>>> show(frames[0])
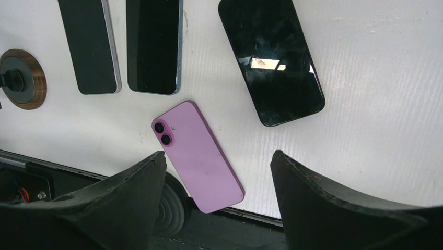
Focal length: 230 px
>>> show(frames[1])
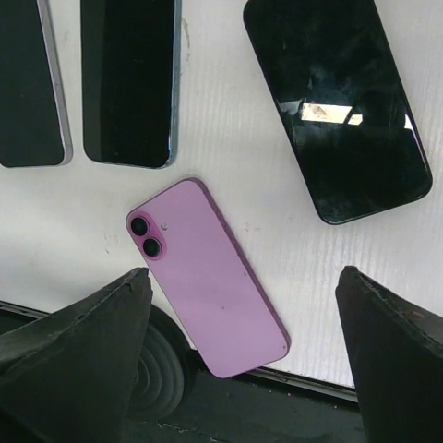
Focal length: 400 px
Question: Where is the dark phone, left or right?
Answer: left

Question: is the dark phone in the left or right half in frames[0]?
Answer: left

